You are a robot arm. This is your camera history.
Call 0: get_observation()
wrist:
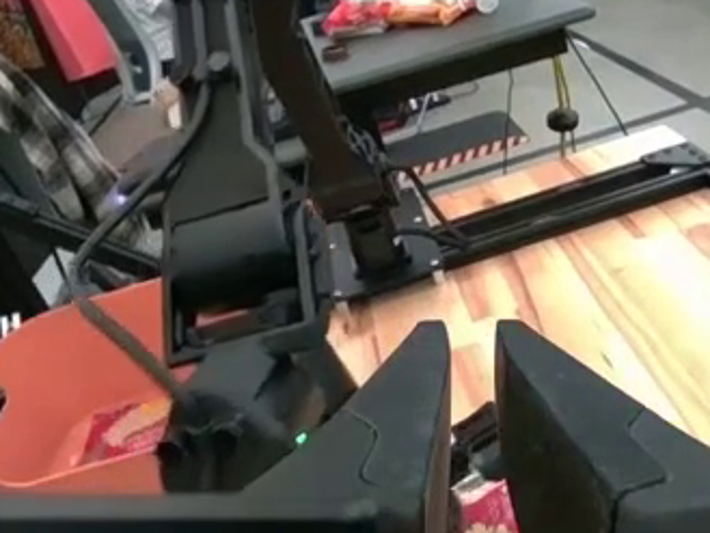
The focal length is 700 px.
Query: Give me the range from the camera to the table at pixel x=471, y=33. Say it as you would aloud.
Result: one hundred one centimetres
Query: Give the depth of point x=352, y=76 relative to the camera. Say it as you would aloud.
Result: one hundred one centimetres
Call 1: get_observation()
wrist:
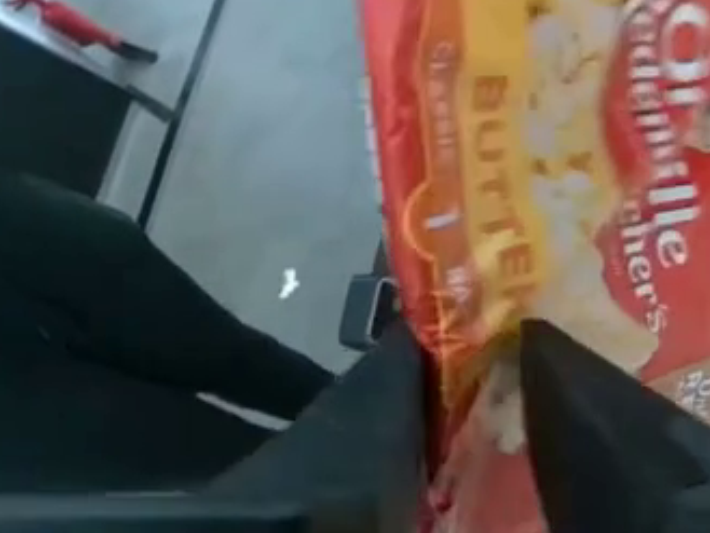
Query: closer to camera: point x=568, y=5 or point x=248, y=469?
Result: point x=248, y=469
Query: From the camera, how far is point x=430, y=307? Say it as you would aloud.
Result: ten centimetres
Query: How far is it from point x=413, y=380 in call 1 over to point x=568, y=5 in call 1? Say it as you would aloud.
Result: six centimetres
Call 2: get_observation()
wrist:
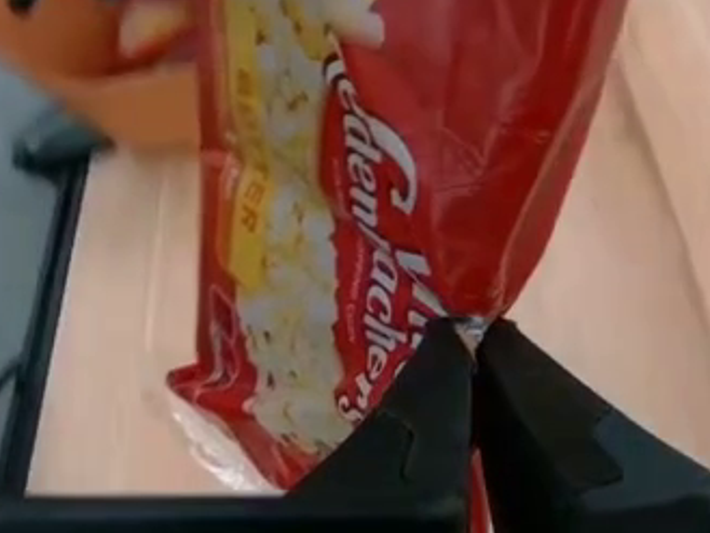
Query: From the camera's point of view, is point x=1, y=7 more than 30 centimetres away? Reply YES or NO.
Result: YES
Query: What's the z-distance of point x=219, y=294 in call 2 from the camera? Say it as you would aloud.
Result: sixteen centimetres
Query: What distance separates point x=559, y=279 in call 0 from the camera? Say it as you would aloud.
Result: sixty-eight centimetres
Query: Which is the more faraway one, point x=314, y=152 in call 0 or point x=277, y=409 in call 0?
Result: point x=314, y=152 in call 0
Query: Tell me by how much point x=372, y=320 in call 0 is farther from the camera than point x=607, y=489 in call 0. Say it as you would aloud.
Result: sixty-six centimetres
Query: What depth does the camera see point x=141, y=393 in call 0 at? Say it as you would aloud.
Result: seventy-one centimetres
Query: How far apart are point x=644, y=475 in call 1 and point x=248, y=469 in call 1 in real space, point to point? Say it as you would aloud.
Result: four centimetres
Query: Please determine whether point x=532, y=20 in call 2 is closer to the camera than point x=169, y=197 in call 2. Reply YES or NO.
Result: YES
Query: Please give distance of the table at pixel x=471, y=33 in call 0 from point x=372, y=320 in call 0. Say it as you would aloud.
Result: fifty-two centimetres
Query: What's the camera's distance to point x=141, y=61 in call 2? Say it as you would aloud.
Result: forty-four centimetres
